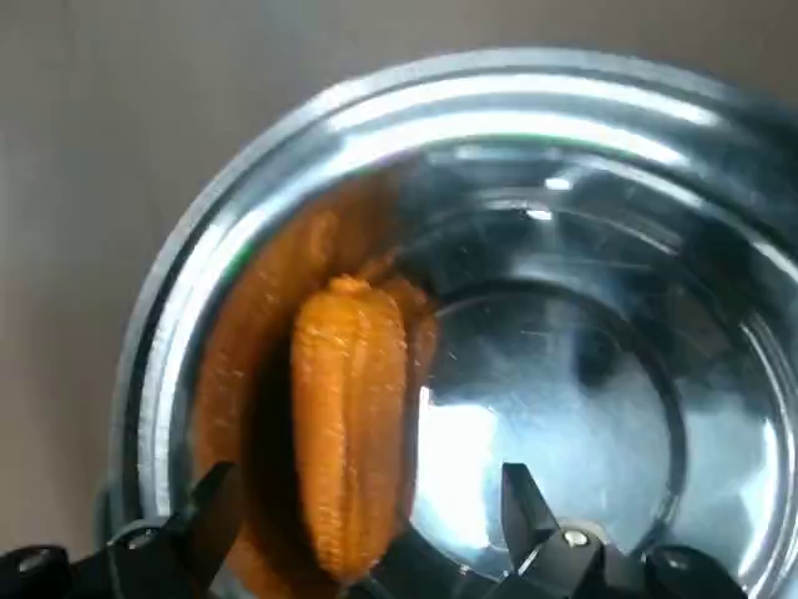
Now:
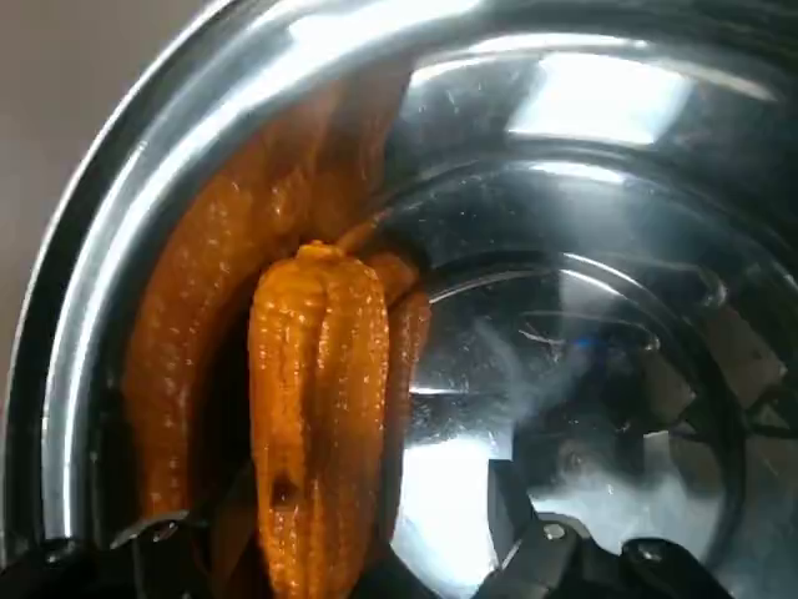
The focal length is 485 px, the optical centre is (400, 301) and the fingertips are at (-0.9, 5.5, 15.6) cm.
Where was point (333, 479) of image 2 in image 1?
[365, 468]
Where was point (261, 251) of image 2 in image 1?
[300, 284]
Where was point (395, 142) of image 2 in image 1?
[407, 200]
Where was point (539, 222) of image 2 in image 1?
[522, 255]
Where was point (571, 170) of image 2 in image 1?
[544, 213]
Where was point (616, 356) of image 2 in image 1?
[585, 357]
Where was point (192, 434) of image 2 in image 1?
[242, 432]
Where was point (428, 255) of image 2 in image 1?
[434, 282]
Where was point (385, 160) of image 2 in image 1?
[398, 212]
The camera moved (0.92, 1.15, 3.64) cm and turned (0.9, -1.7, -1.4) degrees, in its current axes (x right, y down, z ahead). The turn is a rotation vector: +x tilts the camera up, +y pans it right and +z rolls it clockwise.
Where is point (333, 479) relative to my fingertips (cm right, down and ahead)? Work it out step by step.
Match in image 1: (365, 468)
Lens distortion: small
With the camera's turn undone = (365, 468) rotated by (-0.9, 1.7, 1.4) degrees = (375, 476)
Parallax in x = 375 - 333 = 42 px
Pixels from centre = 375 - 400 = -25 px
Depth = (focal length * move right - pixels from centre * move ahead) / parallax = (485 * 0.92 - (-25) * 3.64) / 42 = (446.2 - (-91)) / 42 = 537.2 / 42 = 12.8 cm
Right of the camera = (x - centre x) * depth / focal length = (333 - 400) * 12.8 / 485 = -1.8 cm
Down from the camera = (y - centre y) * depth / focal length = (479 - 301) * 12.8 / 485 = 4.7 cm
Offset = (right, down, depth) - fingertips = (-1.8, 4.7, 12.8) - (-0.9, 5.5, 15.6) = (-0.9, -0.8, -2.8) cm
Would closing now pinch that exact spot? maybe
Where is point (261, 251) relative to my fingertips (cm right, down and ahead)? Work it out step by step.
Match in image 1: (300, 284)
Lens distortion: small
With the camera's turn undone = (300, 284) rotated by (-0.9, 1.7, 1.4) degrees = (315, 289)
Parallax in x = 315 - 261 = 54 px
Pixels from centre = 315 - 400 = -85 px
Depth = (focal length * move right - pixels from centre * move ahead) / parallax = (485 * 0.92 - (-85) * 3.64) / 54 = (446.2 - (-309.4)) / 54 = 755.6 / 54 = 14.0 cm
Right of the camera = (x - centre x) * depth / focal length = (261 - 400) * 14.0 / 485 = -4.0 cm
Down from the camera = (y - centre y) * depth / focal length = (251 - 301) * 14.0 / 485 = -1.4 cm
Offset = (right, down, depth) - fingertips = (-4.0, -1.4, 14.0) - (-0.9, 5.5, 15.6) = (-3.1, -6.9, -1.6) cm
Would closing now pinch that exact spot? no
